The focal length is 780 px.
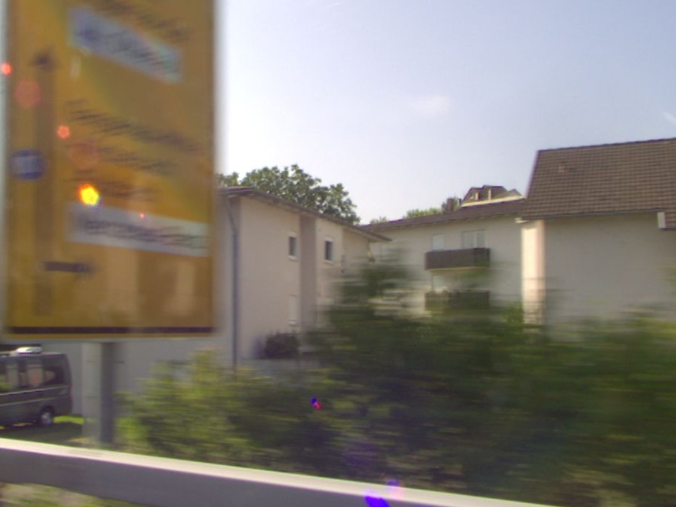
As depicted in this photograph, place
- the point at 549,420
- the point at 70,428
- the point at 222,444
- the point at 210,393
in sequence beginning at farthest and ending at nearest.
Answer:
1. the point at 210,393
2. the point at 70,428
3. the point at 222,444
4. the point at 549,420

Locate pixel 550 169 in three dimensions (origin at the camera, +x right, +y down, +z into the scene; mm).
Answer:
(7682, -2939, 30529)

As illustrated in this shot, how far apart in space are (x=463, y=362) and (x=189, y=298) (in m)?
2.33

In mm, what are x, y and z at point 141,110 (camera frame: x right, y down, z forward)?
(-1466, -1024, 5675)

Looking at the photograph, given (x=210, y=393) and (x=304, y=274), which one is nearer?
(x=210, y=393)

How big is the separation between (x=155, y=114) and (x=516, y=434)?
347cm

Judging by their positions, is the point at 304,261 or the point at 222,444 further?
the point at 304,261

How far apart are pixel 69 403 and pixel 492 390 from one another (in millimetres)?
23958

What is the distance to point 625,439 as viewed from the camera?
4.15 m

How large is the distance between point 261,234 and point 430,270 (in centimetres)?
2685

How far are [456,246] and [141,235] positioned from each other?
5016 centimetres

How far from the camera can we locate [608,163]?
30128 millimetres

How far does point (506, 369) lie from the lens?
4.50 m

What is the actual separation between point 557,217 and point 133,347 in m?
23.0

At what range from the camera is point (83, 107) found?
513cm

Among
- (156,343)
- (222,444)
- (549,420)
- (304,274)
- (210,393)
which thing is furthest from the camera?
(304,274)

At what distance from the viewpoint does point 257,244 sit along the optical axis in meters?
30.5

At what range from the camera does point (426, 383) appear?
490 cm

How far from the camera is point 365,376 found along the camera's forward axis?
16.7 feet

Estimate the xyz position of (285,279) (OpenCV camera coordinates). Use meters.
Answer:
(-2.32, 1.07, 33.11)

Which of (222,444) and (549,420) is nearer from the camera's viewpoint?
(549,420)

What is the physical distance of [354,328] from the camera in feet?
16.9

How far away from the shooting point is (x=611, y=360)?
14.7ft
